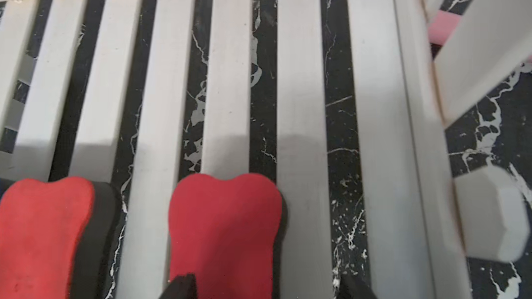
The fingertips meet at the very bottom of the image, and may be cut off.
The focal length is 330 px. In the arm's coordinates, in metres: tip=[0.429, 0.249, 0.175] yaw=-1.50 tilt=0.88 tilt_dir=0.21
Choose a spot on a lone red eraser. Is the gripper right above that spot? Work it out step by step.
Lone red eraser: at (225, 238)
Going straight down, the gripper lands at: (274, 289)
Gap right in the picture ≈ -0.016 m
Gap up in the picture ≈ 0.013 m
Picture right, in the arm's axes = (cos(yaw), sin(yaw)) = (cos(-1.50), sin(-1.50)) = (0.071, -0.997)
Picture up, in the arm's axes = (-sin(yaw), cos(yaw)) = (0.997, 0.071)
Move = gap right × picture right + gap up × picture up = -0.016 × (0.071, -0.997) + 0.013 × (0.997, 0.071) = (0.012, 0.017) m
Goal = tip + move = (0.429, 0.249) + (0.012, 0.017) = (0.441, 0.266) m
Distance to move = √(0.012² + 0.017²) = 0.021 m
Lined up (within 0.02 m)? 0.021 ≥ 0.02, so no
